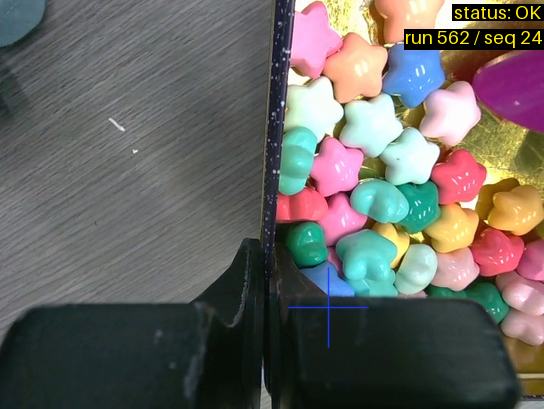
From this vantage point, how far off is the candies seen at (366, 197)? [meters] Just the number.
0.151
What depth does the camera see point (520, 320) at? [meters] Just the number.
0.171
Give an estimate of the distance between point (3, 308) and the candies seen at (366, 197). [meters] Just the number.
0.228
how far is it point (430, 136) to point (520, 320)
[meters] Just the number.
0.108
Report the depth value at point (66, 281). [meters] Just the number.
0.204
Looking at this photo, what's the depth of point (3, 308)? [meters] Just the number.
0.207
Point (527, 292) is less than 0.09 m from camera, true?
no
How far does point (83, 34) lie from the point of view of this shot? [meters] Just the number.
0.182
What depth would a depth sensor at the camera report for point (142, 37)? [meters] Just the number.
0.182
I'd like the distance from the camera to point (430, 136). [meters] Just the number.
0.155
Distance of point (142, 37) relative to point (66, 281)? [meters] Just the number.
0.151
